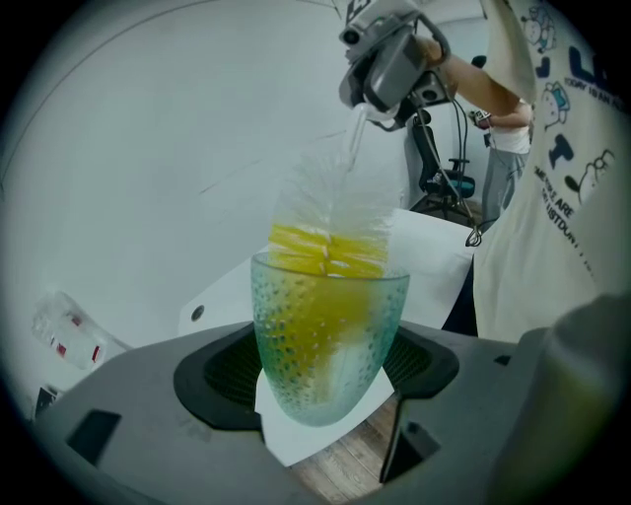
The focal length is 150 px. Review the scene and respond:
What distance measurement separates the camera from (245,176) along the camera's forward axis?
616mm

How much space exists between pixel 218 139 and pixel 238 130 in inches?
3.83

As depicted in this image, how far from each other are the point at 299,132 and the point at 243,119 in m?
0.292

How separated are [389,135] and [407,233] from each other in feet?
3.721

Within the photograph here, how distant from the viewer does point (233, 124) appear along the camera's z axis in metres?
0.490

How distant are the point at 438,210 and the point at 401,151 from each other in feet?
2.763

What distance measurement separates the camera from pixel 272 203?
2.414 feet

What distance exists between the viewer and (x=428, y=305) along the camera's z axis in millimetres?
237

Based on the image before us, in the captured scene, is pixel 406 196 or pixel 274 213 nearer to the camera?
pixel 274 213

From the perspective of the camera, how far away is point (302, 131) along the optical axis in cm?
67.0

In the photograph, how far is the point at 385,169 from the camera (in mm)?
1080

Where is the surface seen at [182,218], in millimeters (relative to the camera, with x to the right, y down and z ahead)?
(-601, -141, 519)

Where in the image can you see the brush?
(330,213)

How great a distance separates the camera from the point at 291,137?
2.153 feet

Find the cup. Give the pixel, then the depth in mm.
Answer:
(324, 335), 51 mm

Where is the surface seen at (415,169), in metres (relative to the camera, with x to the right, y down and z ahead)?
(1.074, -0.895, 1.350)

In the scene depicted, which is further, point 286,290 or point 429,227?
point 429,227

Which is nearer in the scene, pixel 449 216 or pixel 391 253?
pixel 391 253

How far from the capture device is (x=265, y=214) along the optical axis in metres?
0.737
